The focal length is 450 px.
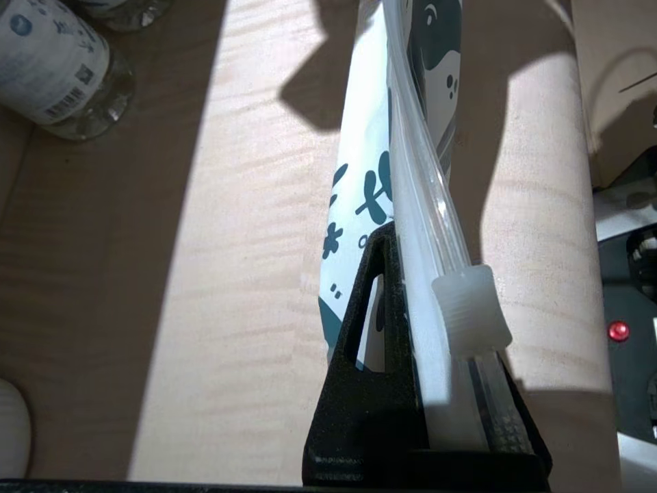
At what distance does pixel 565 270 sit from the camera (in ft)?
0.564

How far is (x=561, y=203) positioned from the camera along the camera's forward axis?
0.181m

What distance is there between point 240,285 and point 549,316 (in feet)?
0.466

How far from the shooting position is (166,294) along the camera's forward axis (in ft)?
0.784

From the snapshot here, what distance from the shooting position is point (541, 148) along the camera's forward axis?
19.0cm

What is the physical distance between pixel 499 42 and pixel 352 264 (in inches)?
6.09

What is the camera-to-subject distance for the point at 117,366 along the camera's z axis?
0.772 ft

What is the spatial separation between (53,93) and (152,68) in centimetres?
6.6

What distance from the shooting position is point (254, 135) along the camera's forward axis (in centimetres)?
25.3

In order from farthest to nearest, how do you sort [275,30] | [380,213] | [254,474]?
[275,30], [254,474], [380,213]

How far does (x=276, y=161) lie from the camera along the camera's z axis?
0.790ft

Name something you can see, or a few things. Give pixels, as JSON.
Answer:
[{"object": "translucent slider", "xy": [471, 312]}]

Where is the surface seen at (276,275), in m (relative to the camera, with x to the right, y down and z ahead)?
(-0.025, 0.014, 0.217)

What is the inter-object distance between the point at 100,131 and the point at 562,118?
280 mm

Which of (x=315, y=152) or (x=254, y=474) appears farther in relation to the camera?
(x=315, y=152)

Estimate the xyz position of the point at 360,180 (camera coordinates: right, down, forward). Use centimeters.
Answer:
(1.0, -2.1, 13.8)

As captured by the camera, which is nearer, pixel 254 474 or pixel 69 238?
pixel 254 474

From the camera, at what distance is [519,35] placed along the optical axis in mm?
212
